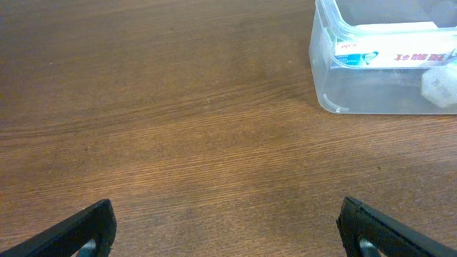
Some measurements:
I need to center on the container at (x=383, y=46). Shift left or right? Answer: right
In the tool frame, what's the up-or-down component of the offset to the container at (x=383, y=46) from the tool axis (cm)? Positive means down. Answer: -4.4
please estimate depth for the container at (x=383, y=46)
Answer in cm. Answer: 24.4
